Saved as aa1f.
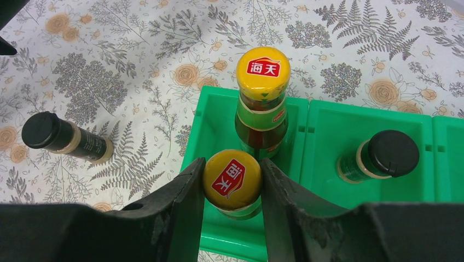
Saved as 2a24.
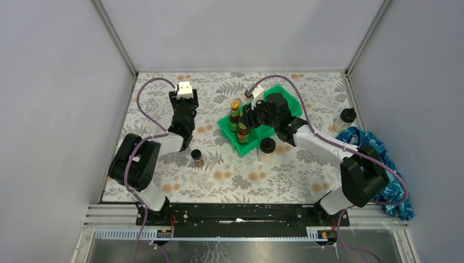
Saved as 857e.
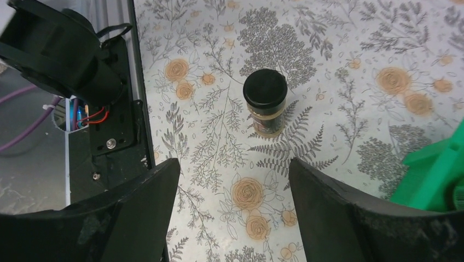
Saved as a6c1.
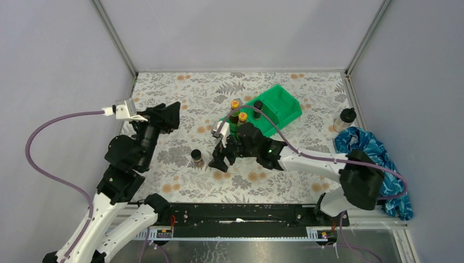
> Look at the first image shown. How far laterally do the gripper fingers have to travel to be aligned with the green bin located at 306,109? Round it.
Right by 3 inches.
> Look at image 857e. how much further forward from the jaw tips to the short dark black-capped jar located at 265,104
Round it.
3 inches.
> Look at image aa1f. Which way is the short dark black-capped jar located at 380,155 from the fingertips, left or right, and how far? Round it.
Right by 5 inches.
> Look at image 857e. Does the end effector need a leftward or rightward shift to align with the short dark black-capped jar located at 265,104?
Right.
